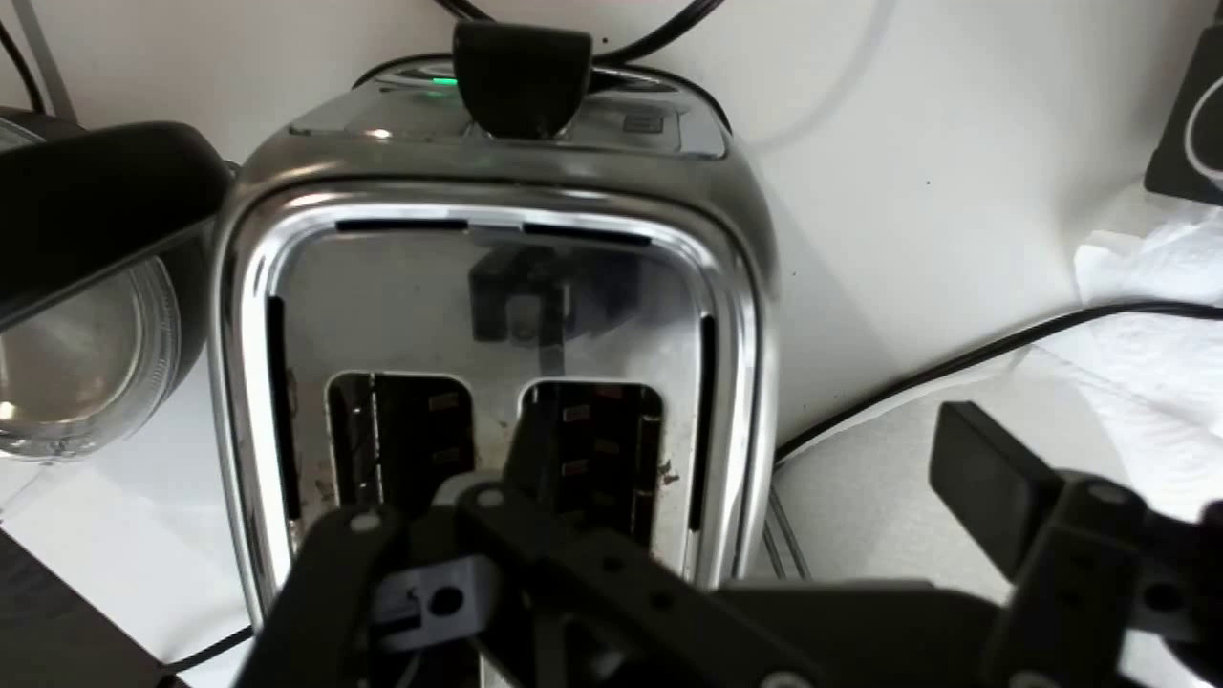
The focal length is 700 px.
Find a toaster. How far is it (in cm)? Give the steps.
Pixel: (469, 273)
Opposite edges: (210, 351), (776, 303)
Apparent size = √((776 - 210)² + (351 - 303)²) = 568 px
Actual size ≈ 13.5 cm
Depth = focal length × actual size / apparent size = 700 × 13.5 / 568 = 16.6 cm
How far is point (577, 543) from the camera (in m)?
0.096
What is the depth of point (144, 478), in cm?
40.5
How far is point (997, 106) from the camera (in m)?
0.335
